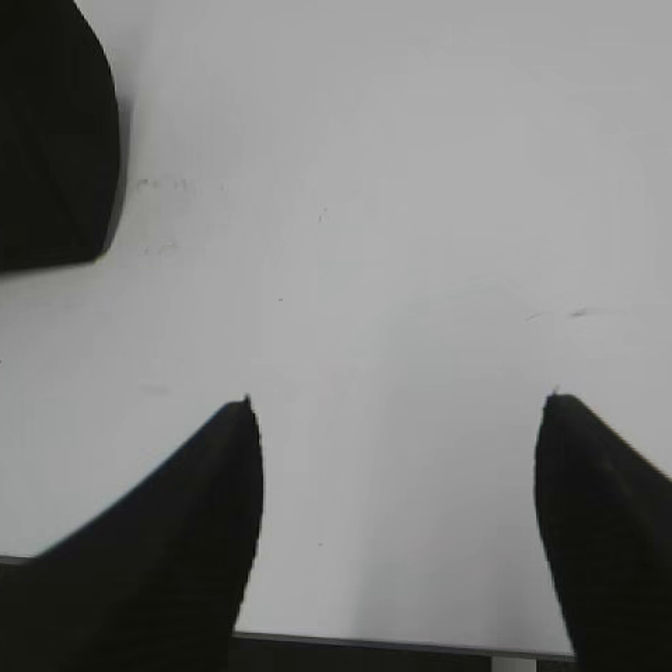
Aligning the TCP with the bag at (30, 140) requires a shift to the left.
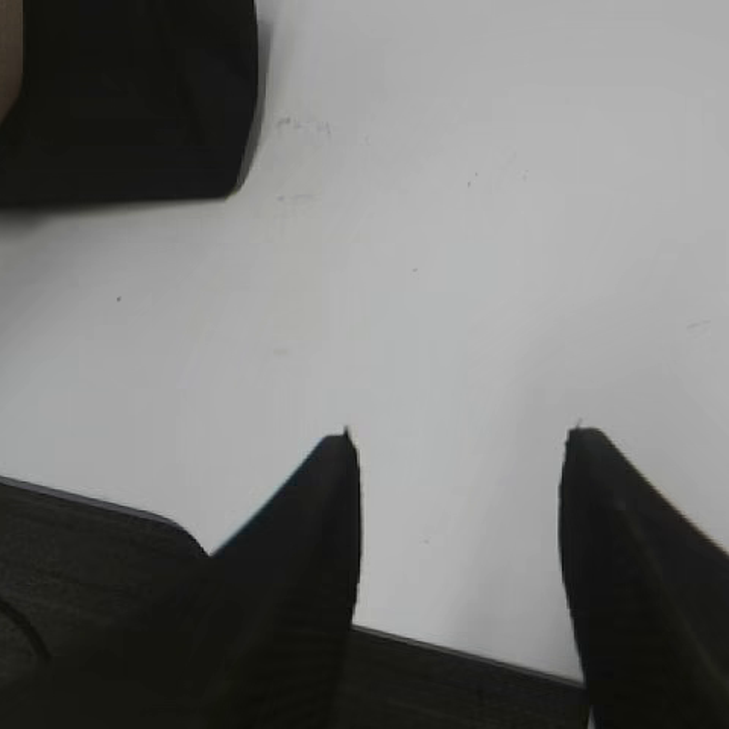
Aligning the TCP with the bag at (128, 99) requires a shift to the left.
